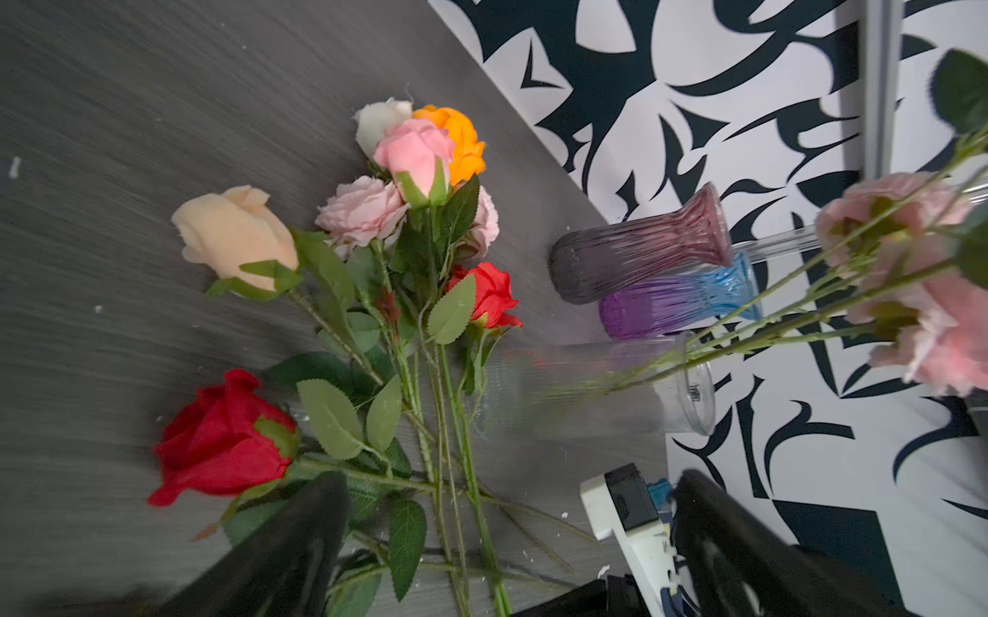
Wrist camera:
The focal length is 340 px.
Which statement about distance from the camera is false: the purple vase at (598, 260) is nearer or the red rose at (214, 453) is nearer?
The purple vase is nearer

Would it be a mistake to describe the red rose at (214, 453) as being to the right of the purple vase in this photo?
Yes

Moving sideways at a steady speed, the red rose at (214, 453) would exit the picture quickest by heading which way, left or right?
Left

